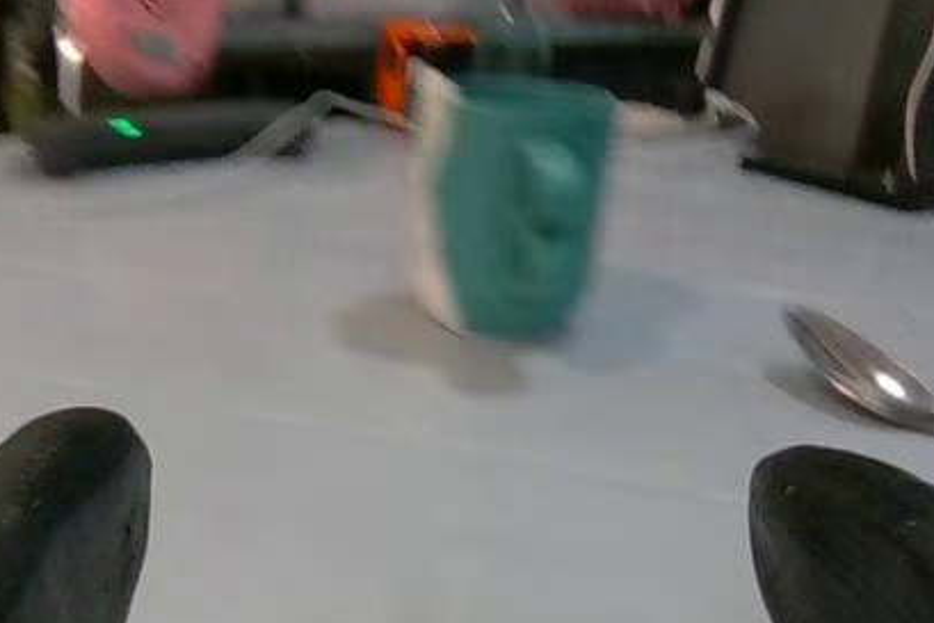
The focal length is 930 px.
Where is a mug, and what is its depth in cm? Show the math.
Pixel: (510, 167)
Edges: (414, 196), (597, 217)
Apparent size = √((597 - 414)² + (217 - 196)²) = 184 px
True size ≈ 7.0 cm
Depth = focal length × true size / apparent size = 930 × 7.0 / 184 = 35.4 cm
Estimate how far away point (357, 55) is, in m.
0.812
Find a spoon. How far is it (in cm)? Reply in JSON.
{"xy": [866, 377], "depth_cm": 32.7}
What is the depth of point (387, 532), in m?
0.258
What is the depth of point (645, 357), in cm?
37.2
